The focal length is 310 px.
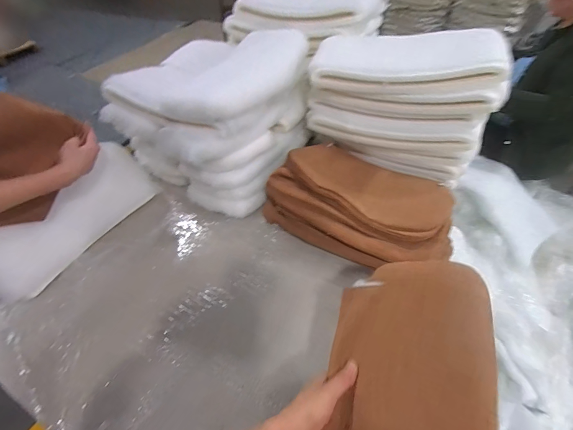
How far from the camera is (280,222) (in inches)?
35.31

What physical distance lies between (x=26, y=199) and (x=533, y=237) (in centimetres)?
172.2

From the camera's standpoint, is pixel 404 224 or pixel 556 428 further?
pixel 556 428

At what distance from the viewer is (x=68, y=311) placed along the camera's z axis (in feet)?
2.414

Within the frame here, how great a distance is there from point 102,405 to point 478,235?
130.5cm

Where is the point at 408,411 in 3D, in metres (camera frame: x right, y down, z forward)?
(0.145, 0.235, 0.366)

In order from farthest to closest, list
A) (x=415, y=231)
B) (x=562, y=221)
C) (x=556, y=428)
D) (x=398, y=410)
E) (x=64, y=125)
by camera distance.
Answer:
(x=562, y=221) > (x=556, y=428) > (x=64, y=125) > (x=415, y=231) > (x=398, y=410)

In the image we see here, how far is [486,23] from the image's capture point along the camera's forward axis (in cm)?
201.5

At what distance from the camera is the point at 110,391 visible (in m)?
0.635

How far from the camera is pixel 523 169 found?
53.41 inches

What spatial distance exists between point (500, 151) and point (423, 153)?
32.39 inches

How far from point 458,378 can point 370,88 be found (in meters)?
0.689

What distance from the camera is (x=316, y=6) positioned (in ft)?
3.562

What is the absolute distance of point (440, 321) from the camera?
0.377 meters

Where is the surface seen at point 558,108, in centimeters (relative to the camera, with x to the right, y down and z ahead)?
(102.8, -40.3, 115.5)

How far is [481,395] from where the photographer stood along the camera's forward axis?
32.2 centimetres

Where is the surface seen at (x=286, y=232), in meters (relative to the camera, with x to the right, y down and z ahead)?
(-0.001, 0.052, 0.896)

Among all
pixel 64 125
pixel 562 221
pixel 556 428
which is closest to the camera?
pixel 64 125

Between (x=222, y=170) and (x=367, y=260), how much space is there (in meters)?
0.437

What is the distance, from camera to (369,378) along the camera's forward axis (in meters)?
0.426

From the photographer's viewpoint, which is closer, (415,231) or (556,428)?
(415,231)

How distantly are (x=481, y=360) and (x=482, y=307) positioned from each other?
0.057m
